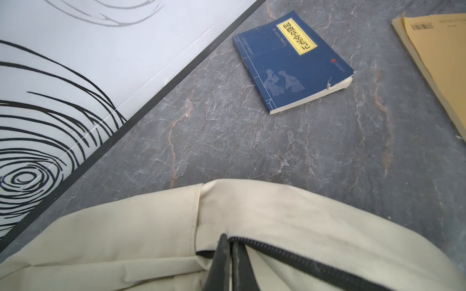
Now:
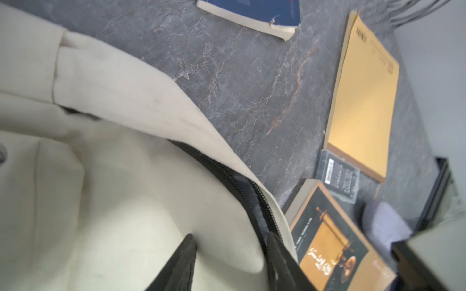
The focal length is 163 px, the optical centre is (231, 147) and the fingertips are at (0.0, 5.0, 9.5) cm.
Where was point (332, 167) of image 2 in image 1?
out of view
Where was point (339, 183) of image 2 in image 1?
out of view
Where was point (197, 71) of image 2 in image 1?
[291, 156]
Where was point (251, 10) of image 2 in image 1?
[308, 90]
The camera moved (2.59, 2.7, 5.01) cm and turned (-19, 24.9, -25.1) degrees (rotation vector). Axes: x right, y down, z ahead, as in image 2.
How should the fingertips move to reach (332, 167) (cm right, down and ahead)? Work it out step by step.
Match in image 1: out of view, so can't triangulate
Depth by eye ≈ 24.5 cm
Right of the camera ≈ 15.3 cm
Down from the camera ≈ 2.9 cm
Offset = (right, down, depth) - fingertips = (15.3, 2.9, 24.5) - (0.0, 5.0, 9.5) = (15.3, -2.1, 15.0) cm
Between the fingers? no
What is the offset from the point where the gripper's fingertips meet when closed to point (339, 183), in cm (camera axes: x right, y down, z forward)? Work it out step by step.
Match in image 1: out of view, so can't triangulate
Depth by eye ≈ 25.0 cm
Right of the camera ≈ 16.7 cm
Down from the camera ≈ 5.3 cm
Offset = (right, down, depth) - fingertips = (16.7, 5.3, 25.0) - (0.0, 5.0, 9.5) = (16.7, 0.3, 15.5) cm
Between the fingers? no
